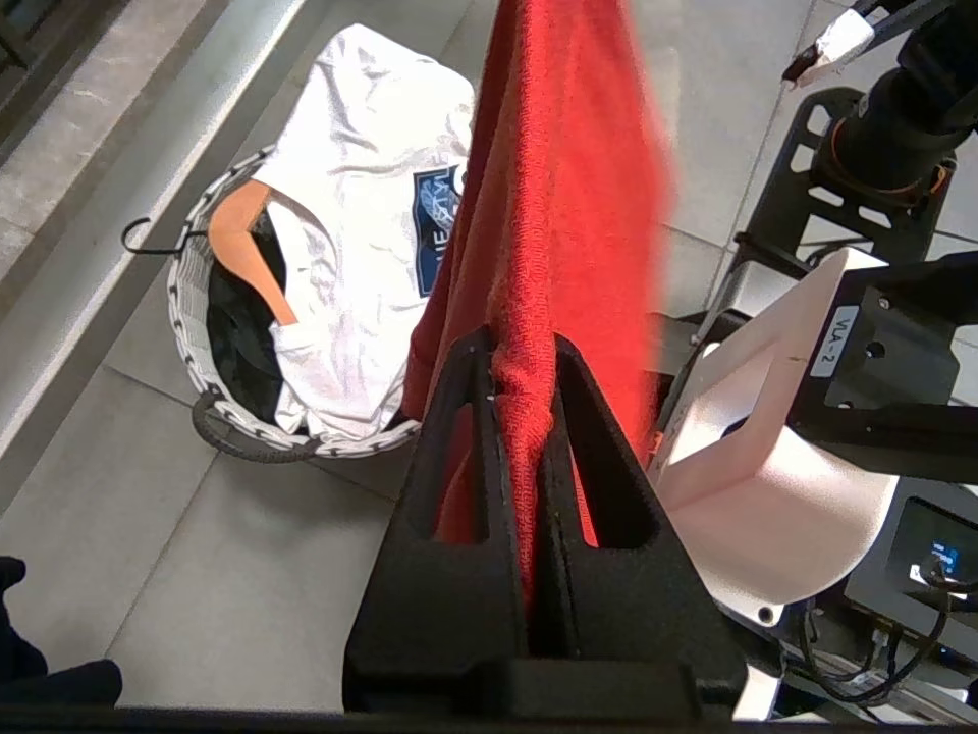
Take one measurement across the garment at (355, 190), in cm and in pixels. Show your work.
Real size ≈ 43.0 cm
Edge pixels: (285, 429), (399, 46)
Size in the image = √((399 - 285)² + (429 - 46)²) = 400 px
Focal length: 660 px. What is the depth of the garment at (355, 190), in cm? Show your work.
Distance from the camera = focal length · real size / size in the image = 660 · 43.0 / 400 = 71.0 cm
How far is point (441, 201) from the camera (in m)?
0.708
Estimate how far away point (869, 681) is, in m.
0.503
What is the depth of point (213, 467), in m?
1.011
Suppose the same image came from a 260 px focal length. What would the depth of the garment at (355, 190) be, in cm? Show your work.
Distance from the camera = focal length · real size / size in the image = 260 · 43.0 / 400 = 27.9 cm
